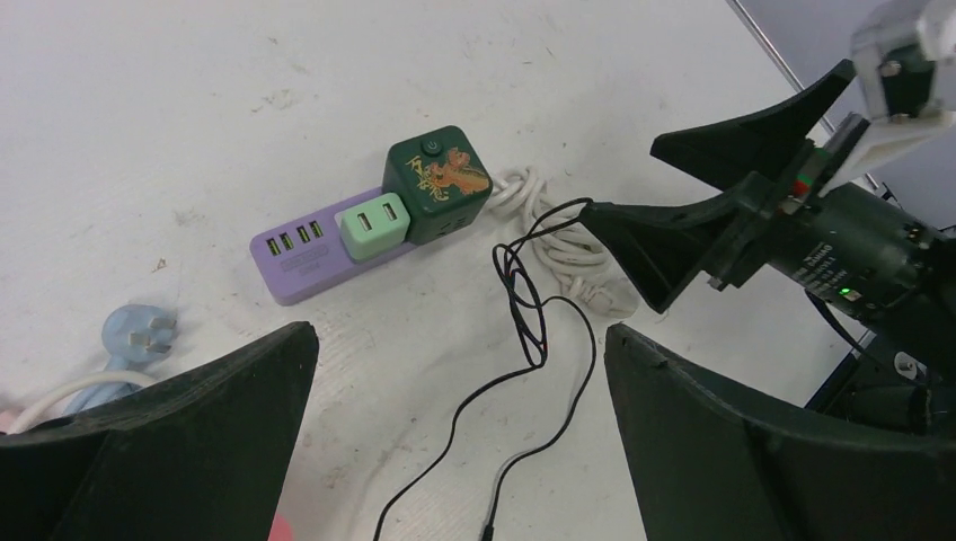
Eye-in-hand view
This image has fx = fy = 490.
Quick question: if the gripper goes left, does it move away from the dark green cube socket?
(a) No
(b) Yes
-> a
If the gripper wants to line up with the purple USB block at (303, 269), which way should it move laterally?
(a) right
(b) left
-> b
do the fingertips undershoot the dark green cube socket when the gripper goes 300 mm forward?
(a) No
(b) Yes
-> a
